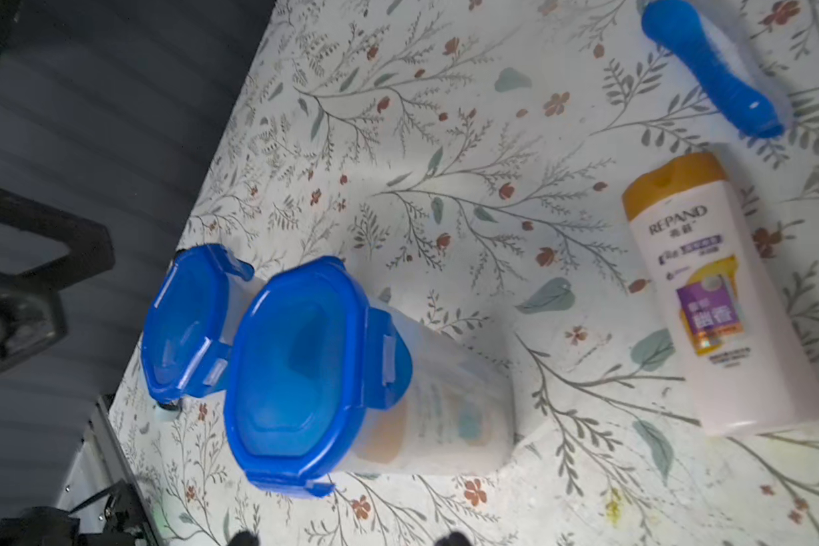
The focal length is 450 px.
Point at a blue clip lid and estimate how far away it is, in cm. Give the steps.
Location: (321, 363)
Endpoints: (241, 466), (366, 297)
Apparent size = sqrt((366 - 241)**2 + (466 - 297)**2) = 210 px
Real size ~ 7.8 cm
Depth = focal length * real size / apparent size = 450 * 7.8 / 210 = 16.7 cm
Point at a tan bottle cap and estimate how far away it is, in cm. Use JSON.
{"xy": [690, 171], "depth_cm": 21.4}
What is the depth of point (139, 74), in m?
0.64
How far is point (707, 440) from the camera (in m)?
0.20
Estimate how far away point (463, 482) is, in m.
0.27
